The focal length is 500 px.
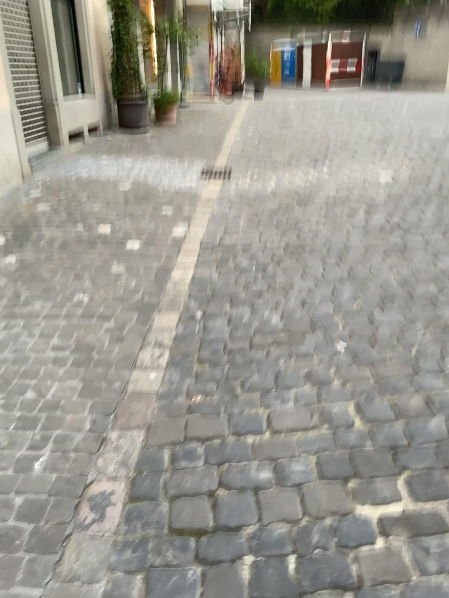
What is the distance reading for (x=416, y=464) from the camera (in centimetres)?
177

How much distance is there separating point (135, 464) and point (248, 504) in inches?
18.3

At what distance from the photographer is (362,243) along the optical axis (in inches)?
142

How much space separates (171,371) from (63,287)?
114 centimetres

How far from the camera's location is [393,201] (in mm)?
4406

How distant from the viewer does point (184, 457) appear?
1.90m

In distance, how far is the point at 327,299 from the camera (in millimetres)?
2885

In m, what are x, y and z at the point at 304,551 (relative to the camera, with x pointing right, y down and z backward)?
(0.24, 0.77, -1.52)

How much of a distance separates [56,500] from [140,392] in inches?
24.6

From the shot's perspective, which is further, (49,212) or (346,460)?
(49,212)

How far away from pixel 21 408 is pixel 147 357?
629 mm

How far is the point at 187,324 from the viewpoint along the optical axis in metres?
2.76

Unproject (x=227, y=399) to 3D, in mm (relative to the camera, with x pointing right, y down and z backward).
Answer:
(6, 447, -2180)

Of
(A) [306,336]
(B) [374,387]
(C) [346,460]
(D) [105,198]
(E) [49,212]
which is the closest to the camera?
(C) [346,460]

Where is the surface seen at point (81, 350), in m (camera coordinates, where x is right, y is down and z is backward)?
(-0.73, 0.27, -2.53)

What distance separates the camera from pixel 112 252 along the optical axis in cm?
364

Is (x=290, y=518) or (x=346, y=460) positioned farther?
(x=346, y=460)

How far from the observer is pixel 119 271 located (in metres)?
3.36

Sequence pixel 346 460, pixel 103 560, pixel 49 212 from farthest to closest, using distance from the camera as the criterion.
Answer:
pixel 49 212
pixel 346 460
pixel 103 560

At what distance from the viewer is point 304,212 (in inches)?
169

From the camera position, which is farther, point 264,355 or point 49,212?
point 49,212

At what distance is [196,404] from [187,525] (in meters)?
0.61

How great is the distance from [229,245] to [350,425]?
2.02 metres
